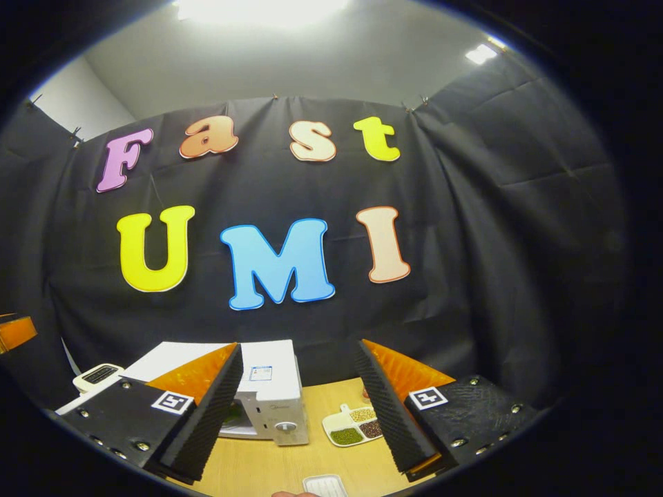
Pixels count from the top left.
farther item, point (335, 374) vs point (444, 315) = point (444, 315)
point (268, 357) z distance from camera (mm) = 450
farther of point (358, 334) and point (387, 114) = point (387, 114)
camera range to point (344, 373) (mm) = 662
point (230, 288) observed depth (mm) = 622
